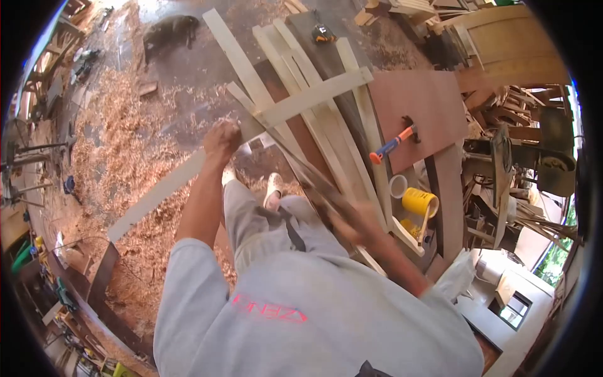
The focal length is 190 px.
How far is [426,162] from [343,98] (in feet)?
1.873

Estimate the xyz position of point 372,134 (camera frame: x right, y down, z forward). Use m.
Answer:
(0.253, -0.185, 0.570)

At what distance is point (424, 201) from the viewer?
1.942 feet

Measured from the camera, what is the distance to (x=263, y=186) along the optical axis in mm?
1434

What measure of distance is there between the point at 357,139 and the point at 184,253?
0.598 meters

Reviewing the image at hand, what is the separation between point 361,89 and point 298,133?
0.836ft

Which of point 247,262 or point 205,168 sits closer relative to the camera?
point 205,168

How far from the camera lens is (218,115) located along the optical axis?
125.3 cm

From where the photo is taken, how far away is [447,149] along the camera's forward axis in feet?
2.450

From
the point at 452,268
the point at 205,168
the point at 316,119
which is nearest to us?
the point at 205,168

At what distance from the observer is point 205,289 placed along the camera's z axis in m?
0.219

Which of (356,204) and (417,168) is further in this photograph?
(417,168)

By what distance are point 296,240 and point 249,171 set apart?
1023 mm

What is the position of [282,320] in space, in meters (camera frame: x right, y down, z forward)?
(-0.014, 0.159, 0.203)

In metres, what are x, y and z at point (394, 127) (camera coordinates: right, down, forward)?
(0.376, -0.244, 0.631)

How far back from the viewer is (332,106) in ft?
1.766

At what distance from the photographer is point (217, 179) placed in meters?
0.406

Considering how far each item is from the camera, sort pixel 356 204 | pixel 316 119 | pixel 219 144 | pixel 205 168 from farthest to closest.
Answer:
1. pixel 356 204
2. pixel 316 119
3. pixel 219 144
4. pixel 205 168

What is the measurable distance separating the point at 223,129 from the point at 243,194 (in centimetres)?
28.2

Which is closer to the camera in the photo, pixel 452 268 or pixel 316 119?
pixel 316 119

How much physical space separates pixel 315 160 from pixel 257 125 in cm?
23.3

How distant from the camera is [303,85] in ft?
1.667

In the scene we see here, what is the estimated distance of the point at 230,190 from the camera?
0.737m
